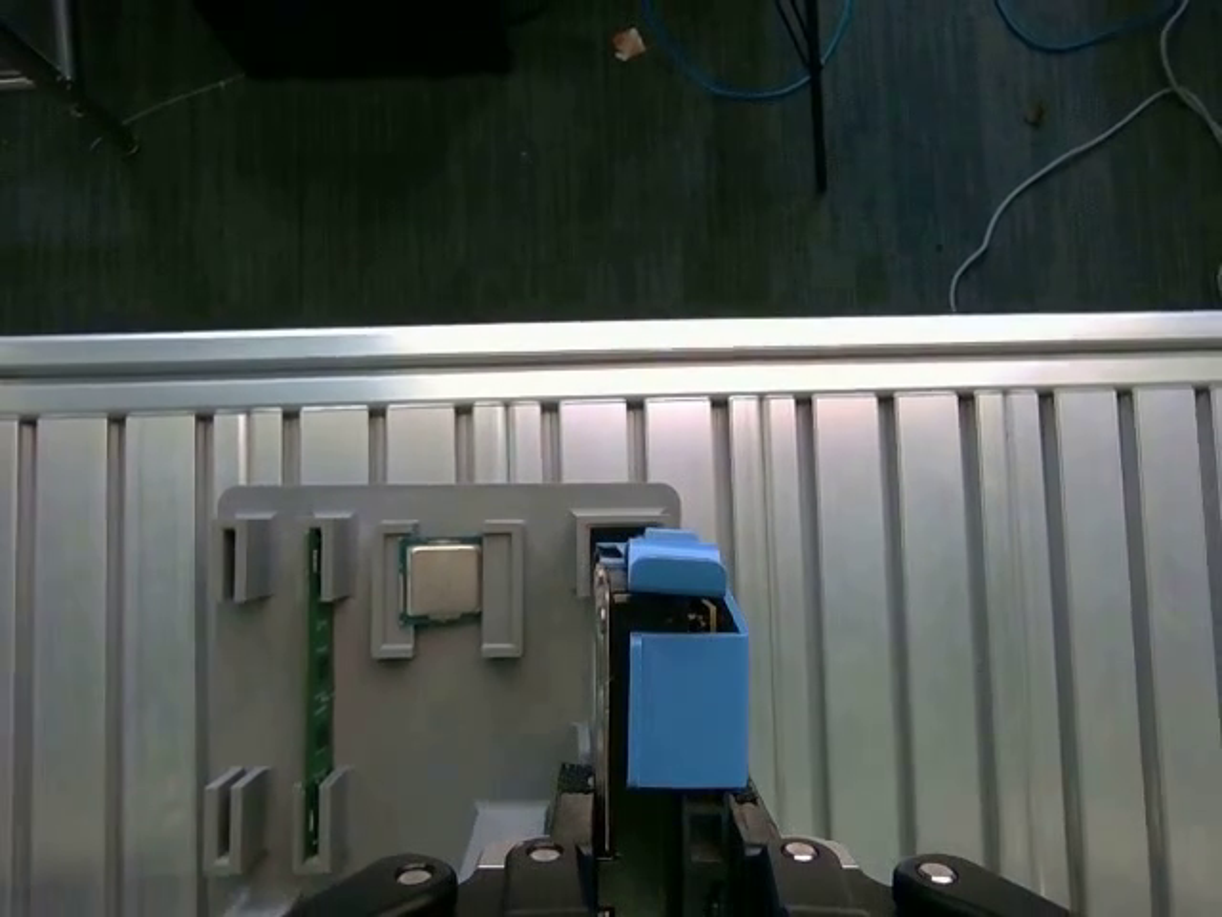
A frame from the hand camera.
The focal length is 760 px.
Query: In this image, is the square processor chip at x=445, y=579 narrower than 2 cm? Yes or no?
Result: No
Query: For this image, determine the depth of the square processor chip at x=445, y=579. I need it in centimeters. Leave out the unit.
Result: 32.3
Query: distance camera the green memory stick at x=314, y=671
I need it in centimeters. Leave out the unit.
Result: 30.7
